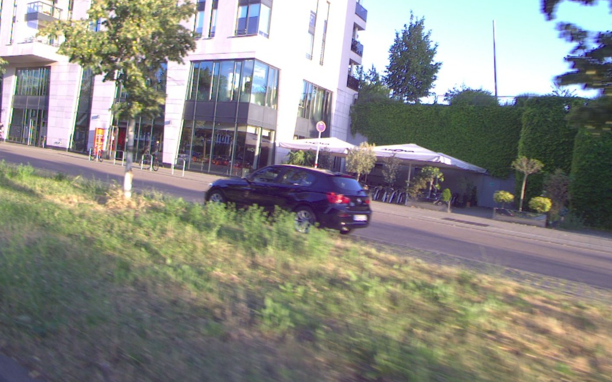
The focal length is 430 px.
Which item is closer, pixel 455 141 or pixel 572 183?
pixel 572 183

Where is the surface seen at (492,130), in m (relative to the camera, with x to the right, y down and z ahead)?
(12.69, -3.97, 28.21)

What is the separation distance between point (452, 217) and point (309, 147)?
9.81 m

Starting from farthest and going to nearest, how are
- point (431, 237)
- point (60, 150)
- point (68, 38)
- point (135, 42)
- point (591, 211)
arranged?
1. point (60, 150)
2. point (591, 211)
3. point (431, 237)
4. point (135, 42)
5. point (68, 38)

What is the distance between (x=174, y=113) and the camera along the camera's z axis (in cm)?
2860

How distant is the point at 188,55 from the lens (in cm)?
1005

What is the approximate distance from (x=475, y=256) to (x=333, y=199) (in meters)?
3.55

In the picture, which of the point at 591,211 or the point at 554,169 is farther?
the point at 554,169

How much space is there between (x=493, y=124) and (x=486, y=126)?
456 millimetres

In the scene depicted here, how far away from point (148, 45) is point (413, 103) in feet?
85.9

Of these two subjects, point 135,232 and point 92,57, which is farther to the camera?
point 92,57

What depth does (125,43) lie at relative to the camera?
8760 mm

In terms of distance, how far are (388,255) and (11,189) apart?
8.25m

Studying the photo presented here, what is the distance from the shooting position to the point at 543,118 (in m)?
24.4

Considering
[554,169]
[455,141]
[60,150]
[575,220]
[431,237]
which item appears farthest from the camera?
[60,150]

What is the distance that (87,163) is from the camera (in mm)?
26610

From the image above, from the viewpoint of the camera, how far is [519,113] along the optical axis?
2727 cm

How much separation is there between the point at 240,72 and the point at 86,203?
57.4 feet

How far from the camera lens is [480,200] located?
28909 millimetres

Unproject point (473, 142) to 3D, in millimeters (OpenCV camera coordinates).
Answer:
(11610, -3223, 28921)

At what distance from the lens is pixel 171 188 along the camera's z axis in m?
17.2

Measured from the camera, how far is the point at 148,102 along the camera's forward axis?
871 cm

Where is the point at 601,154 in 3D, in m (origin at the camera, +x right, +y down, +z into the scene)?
(14.61, -1.75, 20.27)
